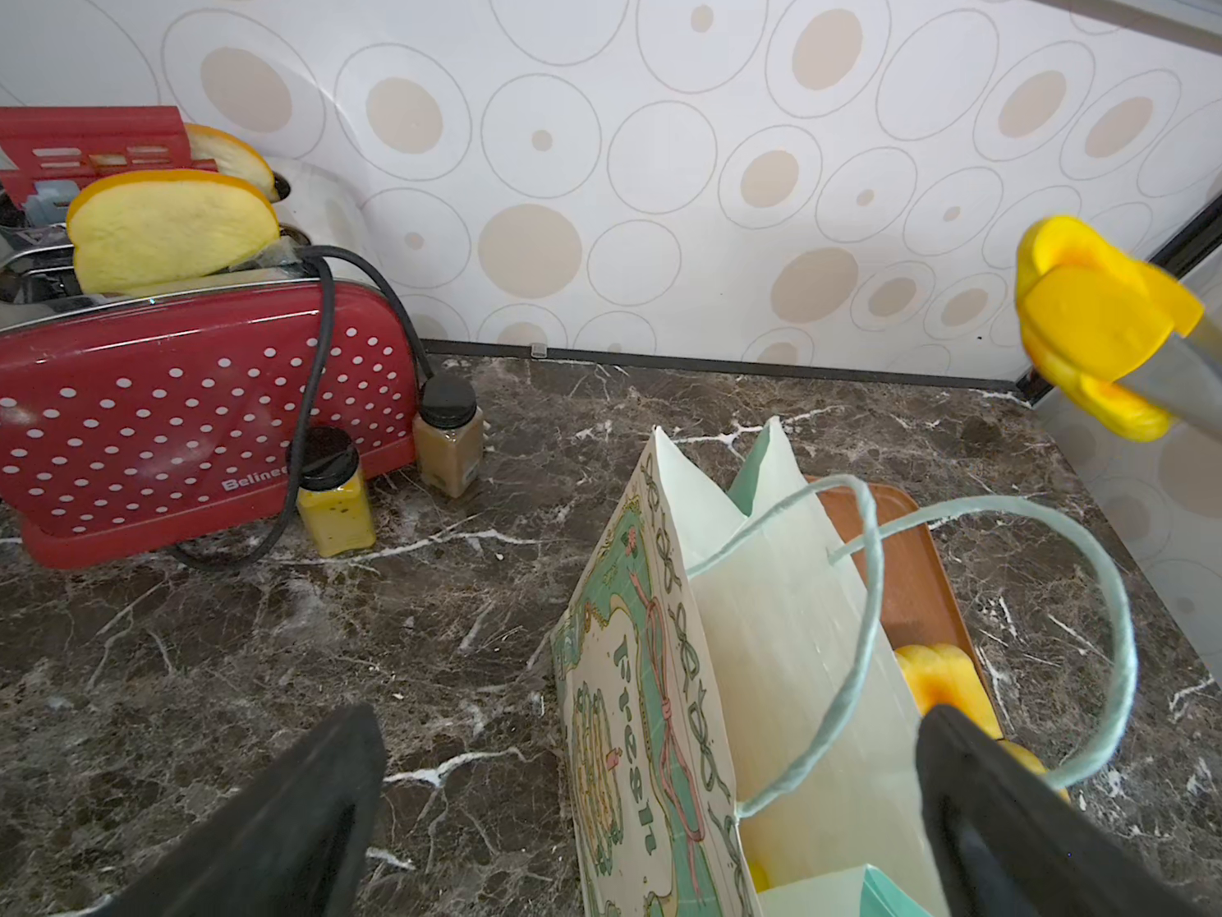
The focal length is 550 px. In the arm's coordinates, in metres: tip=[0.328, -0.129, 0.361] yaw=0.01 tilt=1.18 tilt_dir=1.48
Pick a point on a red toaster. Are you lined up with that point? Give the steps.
Red toaster: at (158, 409)
Where the gripper would land, going straight down: (509, 872)
Error right in the image ≈ -0.247 m
Error up in the image ≈ 0.196 m
Image right, in the arm's axes = (cos(yaw), sin(yaw)) = (cos(0.01), sin(0.01)) = (1.000, 0.010)
Image up, in the arm's axes = (-sin(yaw), cos(yaw)) = (-0.010, 1.000)
Move = error right × image right + error up × image up = -0.247 × (1.000, 0.010) + 0.196 × (-0.010, 1.000) = (-0.249, 0.194) m
Target = tip + move = (0.328, -0.129) + (-0.249, 0.194) = (0.079, 0.065) m
Distance to move = √((-0.249)² + 0.194²) = 0.316 m
Lined up (within 0.02 m)? 0.316 ≥ 0.02, so no
